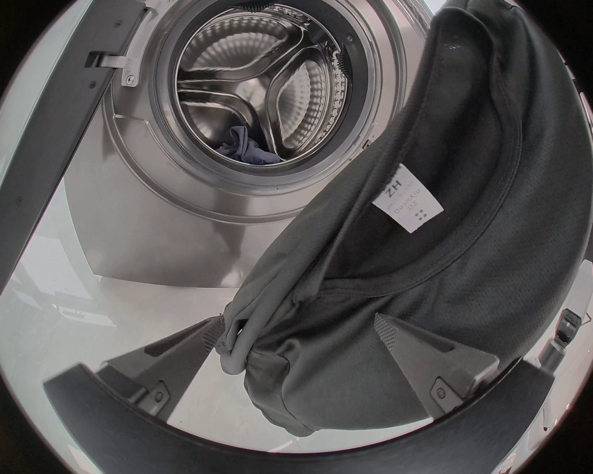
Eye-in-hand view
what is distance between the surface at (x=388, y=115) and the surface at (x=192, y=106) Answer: 476 mm
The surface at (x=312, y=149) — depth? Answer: 306 mm
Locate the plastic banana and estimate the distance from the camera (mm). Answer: This photo doesn't show any plastic banana.
